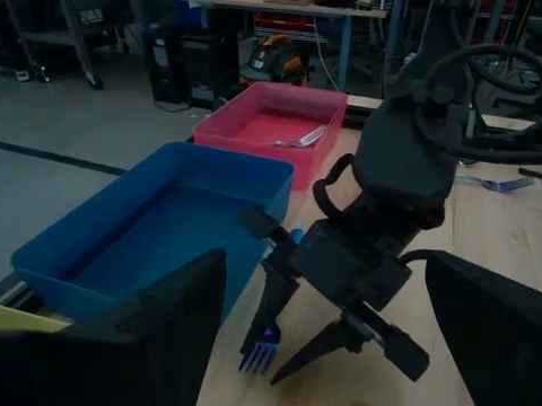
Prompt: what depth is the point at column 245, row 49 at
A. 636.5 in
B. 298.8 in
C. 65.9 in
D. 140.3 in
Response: D. 140.3 in

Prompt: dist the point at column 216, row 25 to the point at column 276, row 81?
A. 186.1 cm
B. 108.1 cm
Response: B. 108.1 cm

